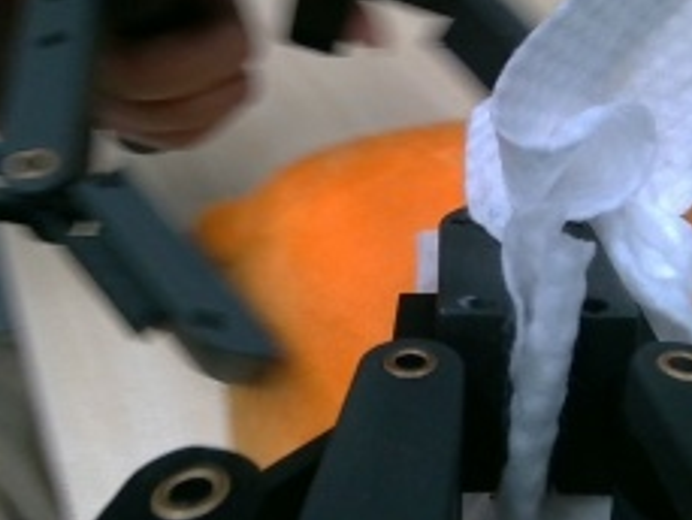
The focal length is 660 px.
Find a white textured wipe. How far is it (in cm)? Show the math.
Position in the image: (620, 134)
Edge pixels: (467, 190), (684, 213)
Apparent size = sqrt((684 - 467)^2 + (213 - 190)^2) = 218 px
Real size: about 3.3 cm
Distance = focal length * real size / apparent size = 660 * 3.3 / 218 = 10.0 cm
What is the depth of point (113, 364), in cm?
21.4
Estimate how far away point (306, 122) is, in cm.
29.0
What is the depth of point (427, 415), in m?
0.062
